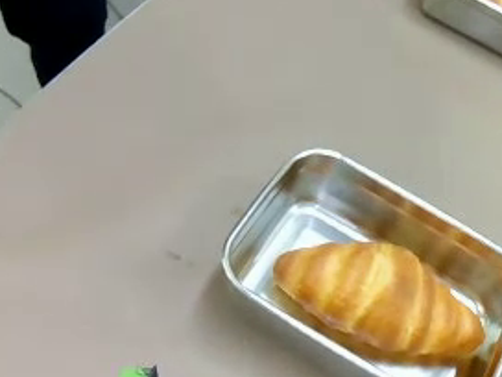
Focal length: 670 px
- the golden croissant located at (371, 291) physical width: 6.8 centimetres.
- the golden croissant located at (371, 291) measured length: 14.3 centimetres.
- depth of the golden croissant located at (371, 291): 42.2 centimetres.
